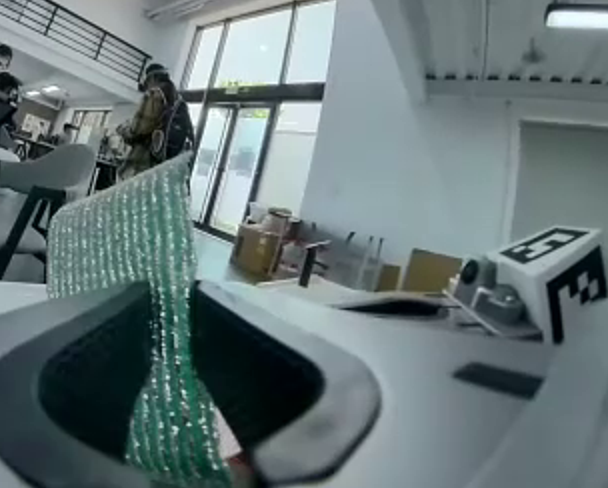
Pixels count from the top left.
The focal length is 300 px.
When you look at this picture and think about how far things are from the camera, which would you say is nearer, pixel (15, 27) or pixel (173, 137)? pixel (173, 137)
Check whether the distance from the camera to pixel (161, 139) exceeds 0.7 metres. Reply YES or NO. YES
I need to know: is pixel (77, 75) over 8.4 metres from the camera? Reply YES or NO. NO
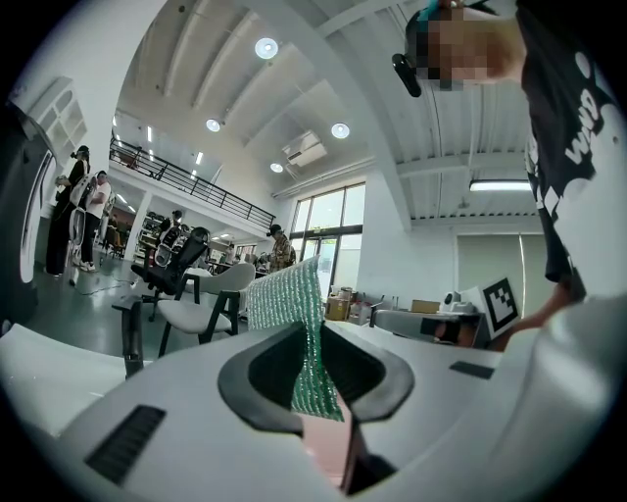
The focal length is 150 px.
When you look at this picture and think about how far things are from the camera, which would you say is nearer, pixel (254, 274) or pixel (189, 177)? pixel (254, 274)
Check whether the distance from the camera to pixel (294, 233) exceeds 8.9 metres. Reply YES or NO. NO
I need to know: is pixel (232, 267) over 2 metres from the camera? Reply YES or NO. NO
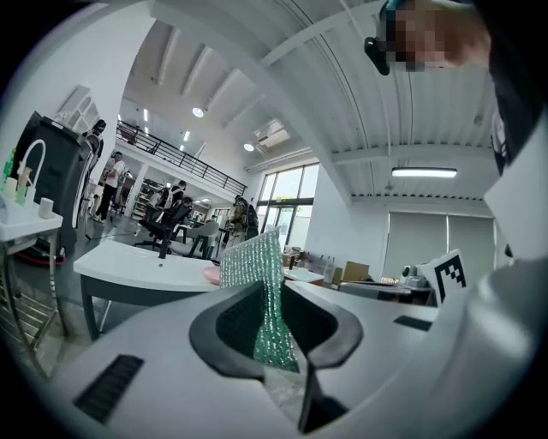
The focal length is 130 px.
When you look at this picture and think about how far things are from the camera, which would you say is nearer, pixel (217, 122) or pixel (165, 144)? pixel (165, 144)
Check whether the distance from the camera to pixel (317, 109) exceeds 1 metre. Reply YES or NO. YES
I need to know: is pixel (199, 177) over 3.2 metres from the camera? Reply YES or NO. YES
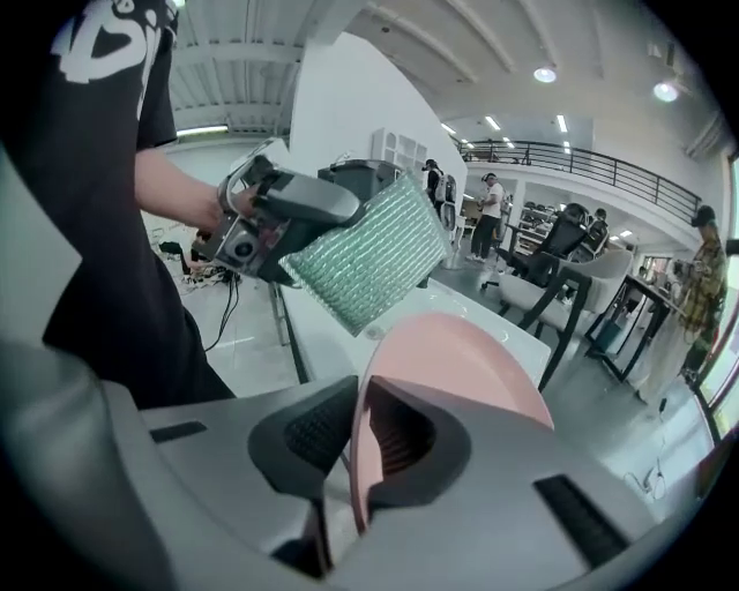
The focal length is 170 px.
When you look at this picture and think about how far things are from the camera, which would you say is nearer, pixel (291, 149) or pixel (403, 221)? pixel (403, 221)
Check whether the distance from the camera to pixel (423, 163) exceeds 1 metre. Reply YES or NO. YES
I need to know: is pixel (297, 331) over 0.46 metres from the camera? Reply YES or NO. NO
